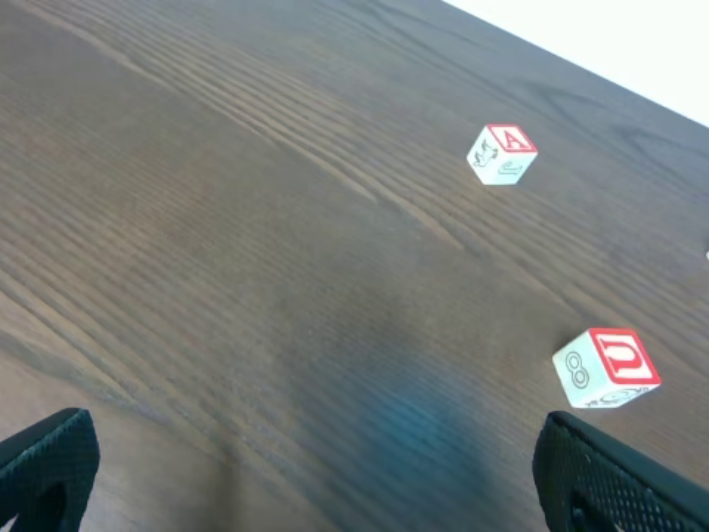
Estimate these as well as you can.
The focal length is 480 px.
Which of these two is further from the camera: the spot at (x=110, y=39), the spot at (x=632, y=362)? The spot at (x=110, y=39).
Could you figure out which of the spot at (x=154, y=271) and the spot at (x=333, y=123) is farther away? The spot at (x=333, y=123).
What's the distance between the red block located at (x=604, y=367) and the spot at (x=684, y=254)? About 0.18 m.
Can you tell if the red block located at (x=604, y=367) is more than 0.2 m away from the camera? Answer yes or no. Yes.
